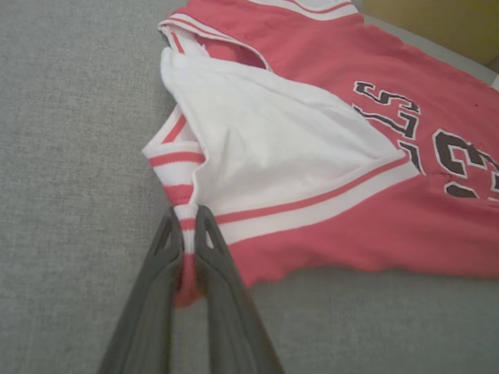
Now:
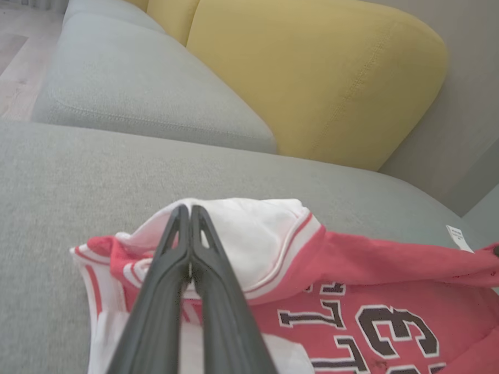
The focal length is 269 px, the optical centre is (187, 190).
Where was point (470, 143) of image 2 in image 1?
out of view
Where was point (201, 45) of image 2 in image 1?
out of view
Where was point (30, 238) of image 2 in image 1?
[113, 3]
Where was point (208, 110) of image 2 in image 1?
out of view
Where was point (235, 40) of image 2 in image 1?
out of view
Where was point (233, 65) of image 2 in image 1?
out of view
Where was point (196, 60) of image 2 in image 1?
out of view
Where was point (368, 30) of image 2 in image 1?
out of view
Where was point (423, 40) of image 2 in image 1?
out of view
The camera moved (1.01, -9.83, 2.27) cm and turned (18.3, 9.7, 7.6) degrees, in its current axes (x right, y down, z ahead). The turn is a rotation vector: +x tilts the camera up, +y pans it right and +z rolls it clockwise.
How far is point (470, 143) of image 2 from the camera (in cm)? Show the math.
Match in image 1: out of view, so can't triangulate
Depth: about 60.7 cm
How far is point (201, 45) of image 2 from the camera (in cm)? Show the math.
Match in image 1: out of view, so can't triangulate
Depth: about 127.7 cm
